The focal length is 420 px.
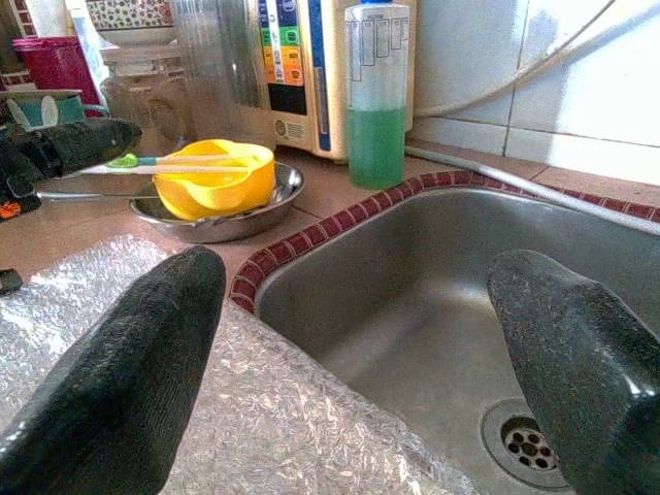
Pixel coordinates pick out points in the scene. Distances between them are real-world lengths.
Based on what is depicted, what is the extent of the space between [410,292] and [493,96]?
0.253m

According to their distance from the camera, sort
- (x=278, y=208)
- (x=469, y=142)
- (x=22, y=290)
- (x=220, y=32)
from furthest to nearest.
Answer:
(x=469, y=142), (x=220, y=32), (x=278, y=208), (x=22, y=290)

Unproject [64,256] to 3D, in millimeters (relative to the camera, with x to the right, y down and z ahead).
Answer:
(-225, 12, 355)

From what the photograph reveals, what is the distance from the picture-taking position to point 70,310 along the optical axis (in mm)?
259

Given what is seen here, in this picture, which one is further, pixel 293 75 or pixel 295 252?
pixel 293 75

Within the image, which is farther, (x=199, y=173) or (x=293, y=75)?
(x=293, y=75)

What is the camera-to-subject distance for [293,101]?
0.486 m

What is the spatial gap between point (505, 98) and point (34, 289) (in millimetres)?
500

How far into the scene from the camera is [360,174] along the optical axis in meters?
0.445

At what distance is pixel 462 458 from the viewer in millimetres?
358

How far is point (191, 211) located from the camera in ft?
1.117

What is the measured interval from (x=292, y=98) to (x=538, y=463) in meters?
0.440

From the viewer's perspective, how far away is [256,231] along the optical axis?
1.193 feet

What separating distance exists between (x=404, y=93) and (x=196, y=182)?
21.8 centimetres

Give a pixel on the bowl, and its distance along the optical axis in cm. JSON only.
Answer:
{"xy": [211, 177], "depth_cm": 36.8}

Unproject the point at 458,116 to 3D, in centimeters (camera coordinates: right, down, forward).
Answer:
(16.4, -16.2, 53.9)

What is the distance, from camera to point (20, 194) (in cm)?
24.6

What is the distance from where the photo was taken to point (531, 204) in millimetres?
426
